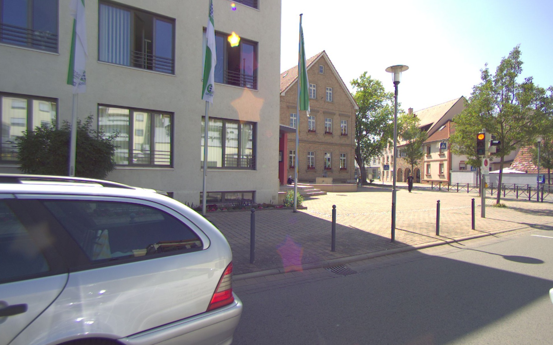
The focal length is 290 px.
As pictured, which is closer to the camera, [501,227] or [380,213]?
[501,227]

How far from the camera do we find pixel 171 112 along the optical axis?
10615 millimetres

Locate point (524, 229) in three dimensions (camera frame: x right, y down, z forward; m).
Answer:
(7.34, 1.62, 8.56)

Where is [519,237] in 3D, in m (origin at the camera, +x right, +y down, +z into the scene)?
(6.28, 1.60, 7.46)

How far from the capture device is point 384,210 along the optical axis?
11.6m

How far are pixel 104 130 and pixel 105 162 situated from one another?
1943mm

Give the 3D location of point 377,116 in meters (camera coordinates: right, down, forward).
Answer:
(16.69, -8.87, 47.94)

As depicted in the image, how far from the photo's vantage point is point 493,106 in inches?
569

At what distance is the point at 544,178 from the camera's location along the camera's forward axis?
30524mm

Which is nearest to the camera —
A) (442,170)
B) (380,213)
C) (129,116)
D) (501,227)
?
(501,227)

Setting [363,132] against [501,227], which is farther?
[363,132]

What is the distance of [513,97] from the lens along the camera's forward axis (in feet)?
45.3

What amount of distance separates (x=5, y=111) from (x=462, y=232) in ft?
43.6

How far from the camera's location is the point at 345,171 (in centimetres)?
3722

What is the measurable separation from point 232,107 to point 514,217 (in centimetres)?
1119

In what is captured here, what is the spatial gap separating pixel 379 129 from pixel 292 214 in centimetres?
3541

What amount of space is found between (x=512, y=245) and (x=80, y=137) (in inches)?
425

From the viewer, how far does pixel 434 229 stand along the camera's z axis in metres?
7.59

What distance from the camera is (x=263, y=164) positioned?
12.5 metres

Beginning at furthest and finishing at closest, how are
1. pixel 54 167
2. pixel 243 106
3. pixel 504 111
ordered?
pixel 504 111 > pixel 243 106 > pixel 54 167

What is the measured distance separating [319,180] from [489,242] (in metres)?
19.6

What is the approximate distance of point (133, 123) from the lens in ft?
34.1

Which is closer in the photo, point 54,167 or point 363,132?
point 54,167
